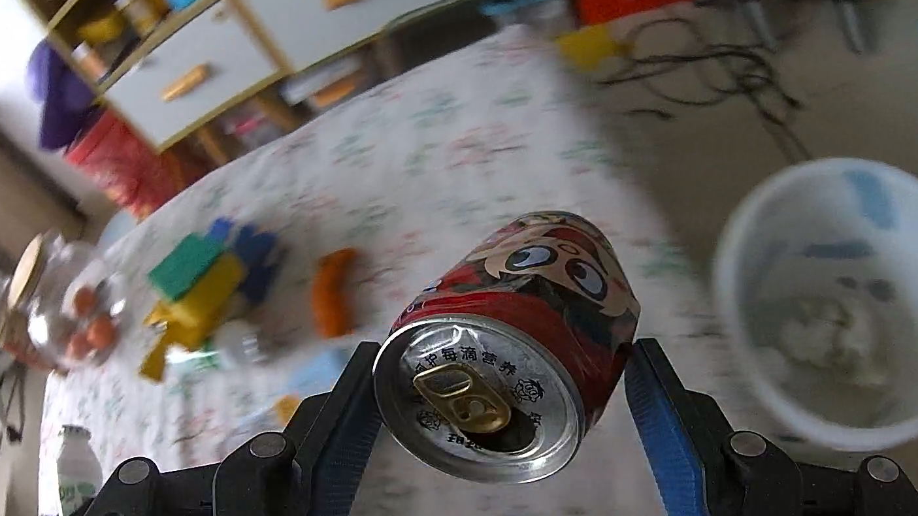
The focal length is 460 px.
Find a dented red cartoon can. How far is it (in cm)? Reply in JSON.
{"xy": [494, 372], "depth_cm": 9.0}
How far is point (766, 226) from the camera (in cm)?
26.8
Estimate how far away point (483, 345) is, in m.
0.089
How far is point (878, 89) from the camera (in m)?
0.605
